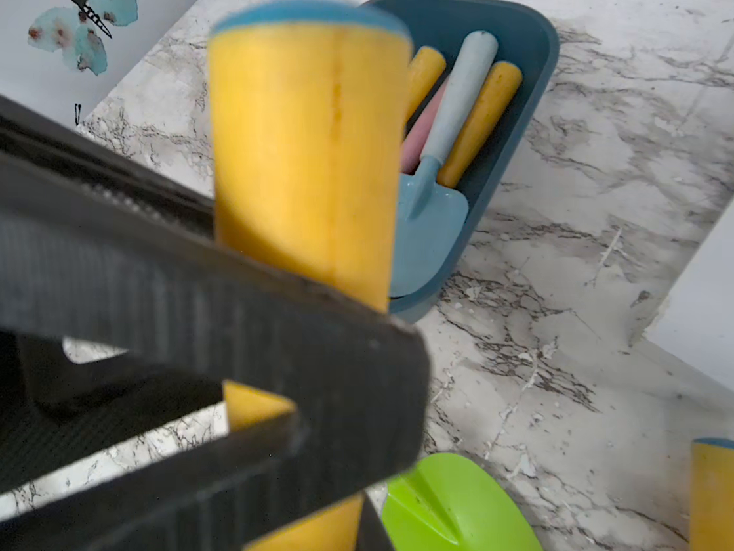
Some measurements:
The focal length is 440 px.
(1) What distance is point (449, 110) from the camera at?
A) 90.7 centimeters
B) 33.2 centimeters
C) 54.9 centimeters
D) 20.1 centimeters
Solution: B)
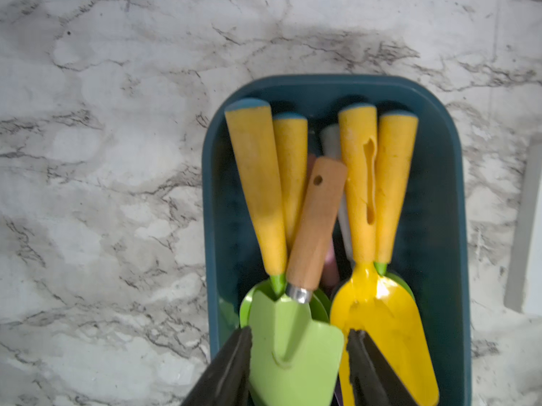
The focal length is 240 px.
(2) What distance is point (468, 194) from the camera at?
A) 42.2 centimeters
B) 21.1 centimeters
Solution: B)
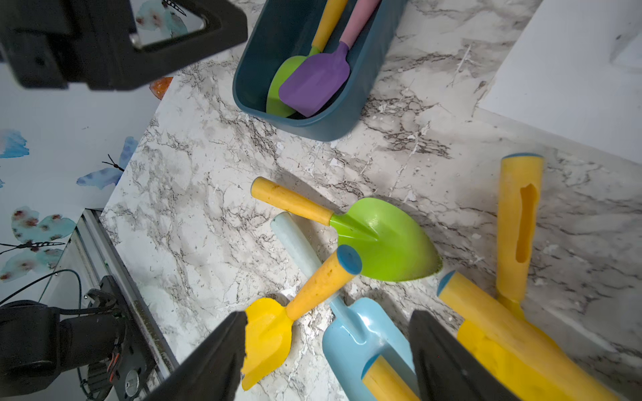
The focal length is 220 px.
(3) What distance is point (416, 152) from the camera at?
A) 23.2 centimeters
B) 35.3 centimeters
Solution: A)
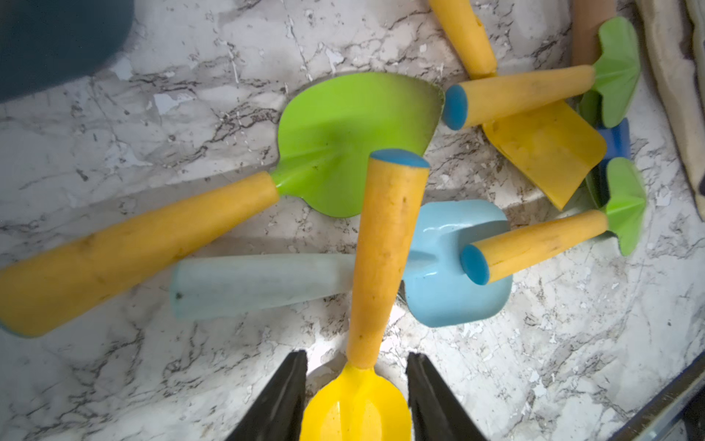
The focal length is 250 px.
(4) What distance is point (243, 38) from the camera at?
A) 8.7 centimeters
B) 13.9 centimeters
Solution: B)
